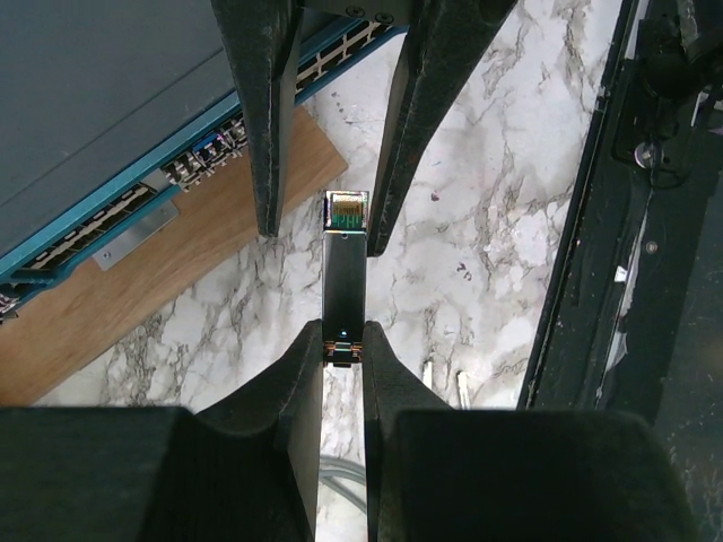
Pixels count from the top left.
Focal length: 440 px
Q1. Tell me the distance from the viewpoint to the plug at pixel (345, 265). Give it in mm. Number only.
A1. 136

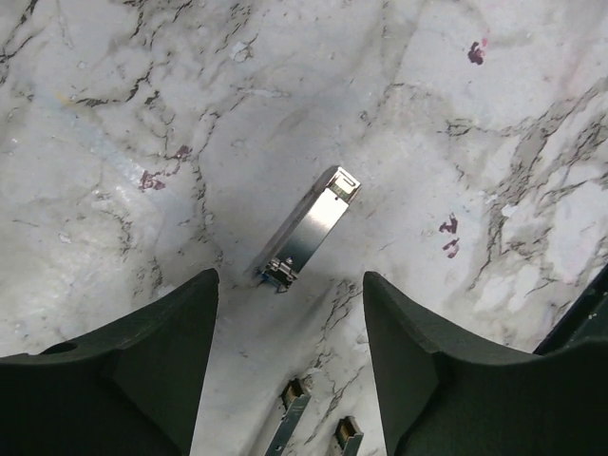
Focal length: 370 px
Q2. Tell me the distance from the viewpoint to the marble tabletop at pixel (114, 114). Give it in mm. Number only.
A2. 139

